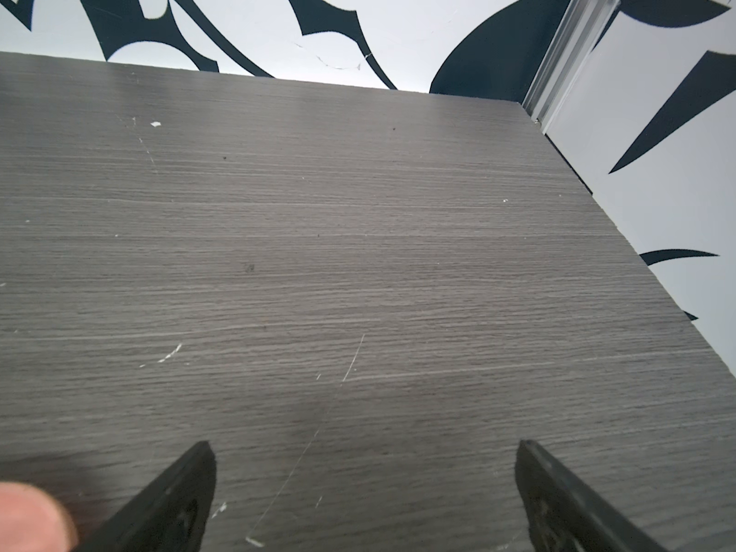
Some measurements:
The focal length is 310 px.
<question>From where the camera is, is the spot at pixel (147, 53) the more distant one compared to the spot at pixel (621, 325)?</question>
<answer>yes</answer>
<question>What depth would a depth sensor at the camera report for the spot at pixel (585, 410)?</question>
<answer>168 mm</answer>
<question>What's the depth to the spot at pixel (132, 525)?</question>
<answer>63 mm</answer>
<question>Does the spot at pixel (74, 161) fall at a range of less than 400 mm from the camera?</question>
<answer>yes</answer>
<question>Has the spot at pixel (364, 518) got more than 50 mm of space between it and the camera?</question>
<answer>yes</answer>
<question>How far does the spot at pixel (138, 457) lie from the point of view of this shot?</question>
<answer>129 mm</answer>
